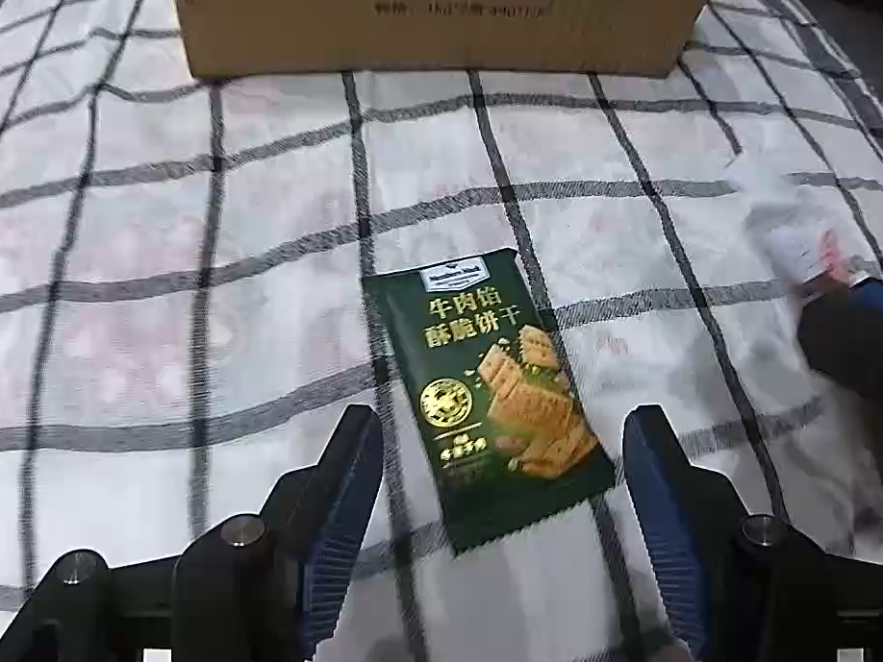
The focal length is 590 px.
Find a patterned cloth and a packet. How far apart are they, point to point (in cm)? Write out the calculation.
Patterned cloth: pixel (58, 303), depth ≈ 16.4 cm
Packet: pixel (512, 446), depth ≈ 16.1 cm
Offset across the image ≈ 16.2 cm
Depth offset = 16.4 - 16.1 = 0.3 cm
Distance = sqrt(offset across the image^2 + depth offset^2) = sqrt(16.2^2 + 0.3^2) = 16.2 cm
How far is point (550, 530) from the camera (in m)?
0.158
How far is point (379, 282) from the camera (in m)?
0.184
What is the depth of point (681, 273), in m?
0.219
